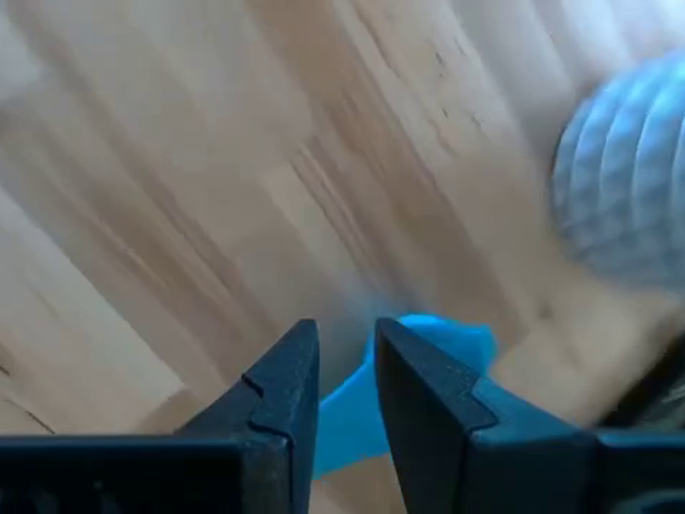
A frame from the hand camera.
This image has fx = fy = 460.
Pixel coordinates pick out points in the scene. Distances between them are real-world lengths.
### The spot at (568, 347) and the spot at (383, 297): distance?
136 mm

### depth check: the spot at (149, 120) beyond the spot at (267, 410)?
yes

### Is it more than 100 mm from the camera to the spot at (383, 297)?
yes

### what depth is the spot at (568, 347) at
301 mm

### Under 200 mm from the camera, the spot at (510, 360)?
no

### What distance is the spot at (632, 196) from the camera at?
233 mm

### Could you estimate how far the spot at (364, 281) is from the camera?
245 mm

